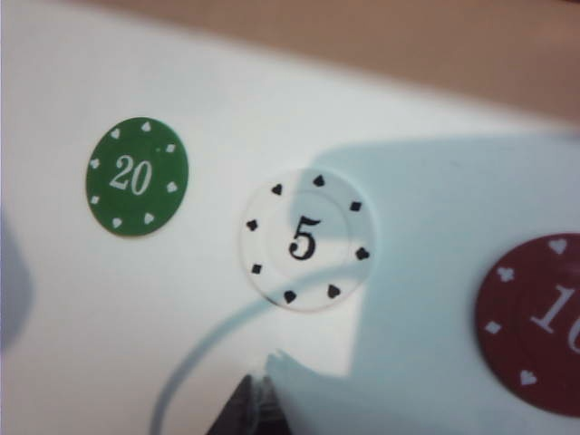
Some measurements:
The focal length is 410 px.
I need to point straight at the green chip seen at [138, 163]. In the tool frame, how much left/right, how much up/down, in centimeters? 4.3 centimeters to the left, then 2.6 centimeters up
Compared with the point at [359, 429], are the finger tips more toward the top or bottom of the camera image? top
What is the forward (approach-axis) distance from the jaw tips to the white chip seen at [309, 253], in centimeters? 2.8 centimeters
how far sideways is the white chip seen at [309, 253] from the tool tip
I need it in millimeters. 12 millimeters to the right
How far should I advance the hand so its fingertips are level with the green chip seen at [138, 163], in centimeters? 6.0 centimeters
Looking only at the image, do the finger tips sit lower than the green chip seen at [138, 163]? yes
